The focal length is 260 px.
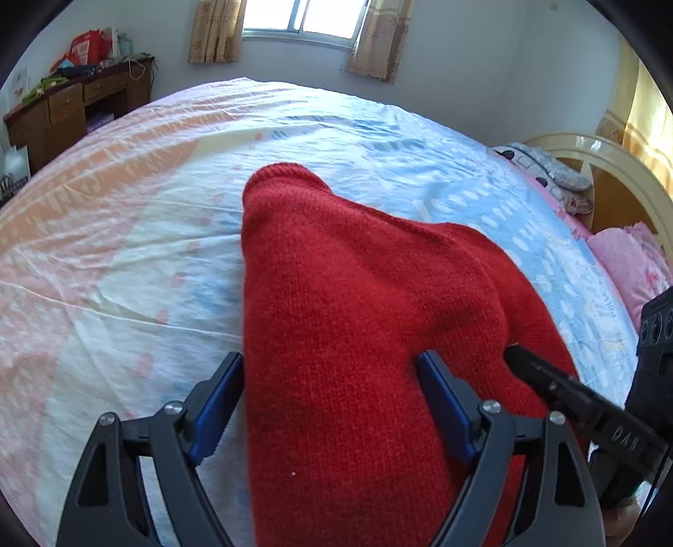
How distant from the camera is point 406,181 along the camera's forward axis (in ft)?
0.998

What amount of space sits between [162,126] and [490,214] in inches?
20.05

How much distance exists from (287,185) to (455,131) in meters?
1.183

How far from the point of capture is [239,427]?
98mm

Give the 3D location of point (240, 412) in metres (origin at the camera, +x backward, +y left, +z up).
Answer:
(-0.102, 0.040, -0.057)

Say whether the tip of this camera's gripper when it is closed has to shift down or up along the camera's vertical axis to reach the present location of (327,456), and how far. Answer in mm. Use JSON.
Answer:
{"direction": "down", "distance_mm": 20}

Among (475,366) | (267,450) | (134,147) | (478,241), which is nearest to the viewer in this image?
(267,450)

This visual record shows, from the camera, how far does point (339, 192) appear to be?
241 mm

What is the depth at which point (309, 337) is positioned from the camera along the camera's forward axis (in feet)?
0.311

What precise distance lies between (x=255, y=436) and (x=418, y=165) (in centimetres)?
42.4

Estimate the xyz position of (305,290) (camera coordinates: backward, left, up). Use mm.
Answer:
(-106, 10, -2)

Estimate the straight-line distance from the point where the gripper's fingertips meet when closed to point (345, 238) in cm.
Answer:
6.2

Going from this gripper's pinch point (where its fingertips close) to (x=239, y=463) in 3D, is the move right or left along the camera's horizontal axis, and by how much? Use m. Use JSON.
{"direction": "left", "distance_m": 0.038}

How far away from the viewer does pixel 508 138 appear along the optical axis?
4.235ft

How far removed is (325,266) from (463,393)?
0.079 m

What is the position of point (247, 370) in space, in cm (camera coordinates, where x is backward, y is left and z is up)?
(-9.5, 3.3, -3.3)

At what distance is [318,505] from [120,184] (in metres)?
0.283

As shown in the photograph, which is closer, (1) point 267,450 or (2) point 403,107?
(1) point 267,450

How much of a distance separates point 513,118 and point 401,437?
2141 millimetres

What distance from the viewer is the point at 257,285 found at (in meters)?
0.114

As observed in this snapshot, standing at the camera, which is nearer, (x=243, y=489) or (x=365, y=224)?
(x=243, y=489)

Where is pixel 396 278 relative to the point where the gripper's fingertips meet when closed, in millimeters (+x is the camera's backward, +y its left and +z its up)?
(-7, -37, 39)

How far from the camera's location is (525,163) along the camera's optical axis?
0.882m

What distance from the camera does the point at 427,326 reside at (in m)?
0.122

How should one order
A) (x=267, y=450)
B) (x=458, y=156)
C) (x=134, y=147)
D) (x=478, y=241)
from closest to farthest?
(x=267, y=450) → (x=478, y=241) → (x=134, y=147) → (x=458, y=156)

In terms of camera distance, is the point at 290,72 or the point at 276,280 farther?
the point at 290,72

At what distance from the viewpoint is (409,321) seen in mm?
122
